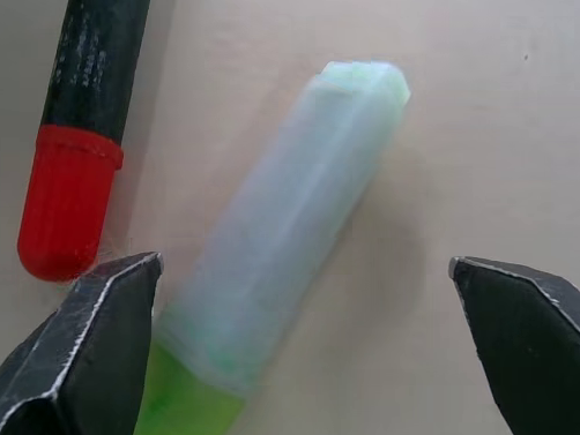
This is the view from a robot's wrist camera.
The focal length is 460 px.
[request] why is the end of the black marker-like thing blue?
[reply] it's not blue, it's red.
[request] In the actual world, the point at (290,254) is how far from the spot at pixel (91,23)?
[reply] About 0.069 m.
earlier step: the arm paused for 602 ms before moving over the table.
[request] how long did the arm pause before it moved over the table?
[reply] it paused for 602 ms.
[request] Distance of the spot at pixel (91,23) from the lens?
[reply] About 0.100 m.
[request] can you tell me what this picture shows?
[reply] a close-up from a gripper's camera shows a black marker-like object with a red end and a frosted whitish stick with a bright green end lying on a pale surface, with two dark gripper fingers at the edges.
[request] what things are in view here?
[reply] a black and red marker-like object, a whitish and green stick, two dark gripper fingers and a pale surface.
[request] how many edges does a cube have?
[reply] a cube has 12 edges.
